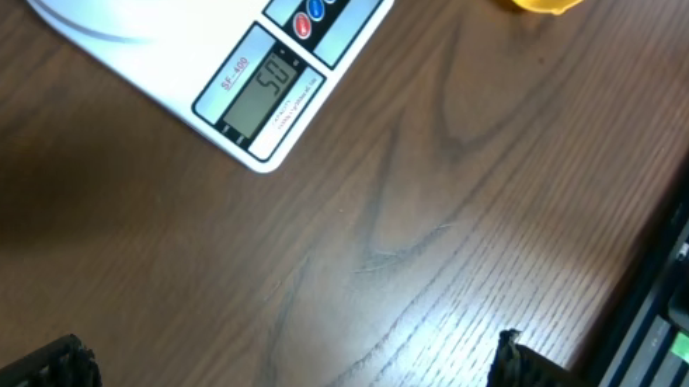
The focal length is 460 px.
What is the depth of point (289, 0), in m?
0.278
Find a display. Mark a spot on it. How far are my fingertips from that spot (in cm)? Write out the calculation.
Where the fingertips would meet: at (292, 369), depth ≈ 9.5 cm
Display: at (267, 87), depth ≈ 27.6 cm
Forward = object depth − fingertip depth = 27.6 − 9.5 = 18.1 cm
Right of the fingertips ≈ -1.7 cm
Down from the fingertips ≈ -10.6 cm
Total distance = √(forward² + right² + down²) = √(18.1² + (-1.7)² + (-10.6)²) = 21.0 cm
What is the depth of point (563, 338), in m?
0.314
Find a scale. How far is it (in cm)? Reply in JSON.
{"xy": [239, 51], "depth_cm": 27.2}
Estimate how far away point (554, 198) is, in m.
0.318
